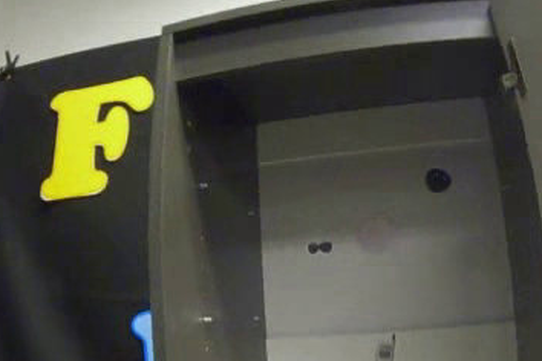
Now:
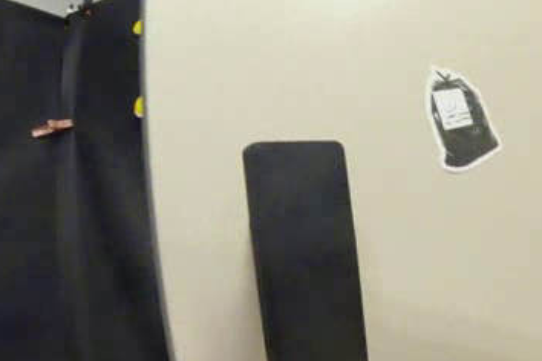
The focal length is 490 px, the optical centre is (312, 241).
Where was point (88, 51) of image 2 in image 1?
[2, 120]
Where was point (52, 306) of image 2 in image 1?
out of view
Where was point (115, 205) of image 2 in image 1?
[11, 287]
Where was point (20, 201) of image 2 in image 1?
out of view
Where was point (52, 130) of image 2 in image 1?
out of view
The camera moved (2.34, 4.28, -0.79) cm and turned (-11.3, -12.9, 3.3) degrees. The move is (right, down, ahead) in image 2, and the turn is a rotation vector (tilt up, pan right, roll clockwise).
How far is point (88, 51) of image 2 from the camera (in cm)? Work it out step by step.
In image 1: (2, 120)
Lens distortion: too large to triangulate
Depth ≈ 116.5 cm
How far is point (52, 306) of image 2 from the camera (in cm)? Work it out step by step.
In image 1: out of view, so can't triangulate
Depth ≈ 109.7 cm
